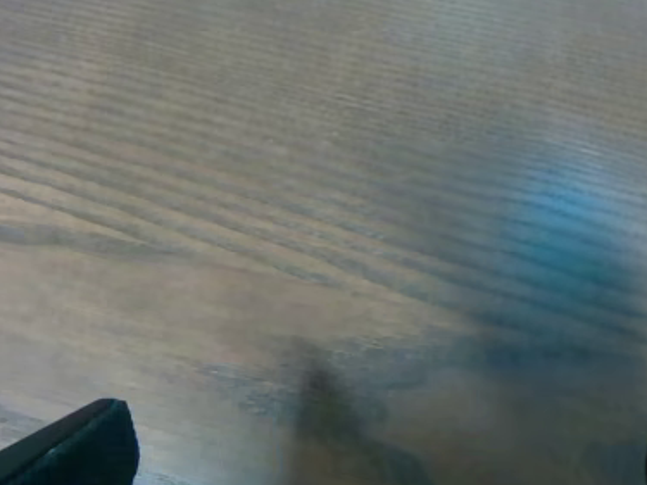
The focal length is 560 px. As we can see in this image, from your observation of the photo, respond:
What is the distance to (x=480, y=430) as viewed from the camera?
0.550ft

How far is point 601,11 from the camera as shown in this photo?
0.238 metres

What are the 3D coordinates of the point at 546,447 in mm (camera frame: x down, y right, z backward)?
(62, 67, -164)

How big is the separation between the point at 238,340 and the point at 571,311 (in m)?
0.111

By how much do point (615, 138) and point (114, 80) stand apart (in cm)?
20.4

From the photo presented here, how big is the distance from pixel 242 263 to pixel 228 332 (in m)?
0.025

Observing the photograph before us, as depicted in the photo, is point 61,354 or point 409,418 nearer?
point 409,418

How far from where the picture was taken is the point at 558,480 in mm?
160

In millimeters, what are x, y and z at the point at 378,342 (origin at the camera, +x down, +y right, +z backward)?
(33, 18, -183)

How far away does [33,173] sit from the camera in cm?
22.3

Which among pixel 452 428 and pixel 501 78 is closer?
pixel 452 428

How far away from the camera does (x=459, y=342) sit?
0.590 ft

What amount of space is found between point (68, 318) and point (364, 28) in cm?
16.4

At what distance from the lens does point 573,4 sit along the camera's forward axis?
0.241m

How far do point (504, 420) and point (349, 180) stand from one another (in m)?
0.100

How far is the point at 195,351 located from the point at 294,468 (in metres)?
0.049

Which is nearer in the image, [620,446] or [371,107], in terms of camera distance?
[620,446]

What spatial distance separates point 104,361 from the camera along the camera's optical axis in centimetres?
18.9

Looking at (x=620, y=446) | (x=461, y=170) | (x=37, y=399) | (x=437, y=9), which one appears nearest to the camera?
(x=620, y=446)

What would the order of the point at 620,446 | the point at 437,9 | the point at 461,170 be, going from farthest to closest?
the point at 437,9 > the point at 461,170 > the point at 620,446

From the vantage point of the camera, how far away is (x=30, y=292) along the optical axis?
20.2 cm

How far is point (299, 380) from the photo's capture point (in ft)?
0.591

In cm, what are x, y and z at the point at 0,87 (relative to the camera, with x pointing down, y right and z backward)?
(-6.4, -13.2, -24.4)
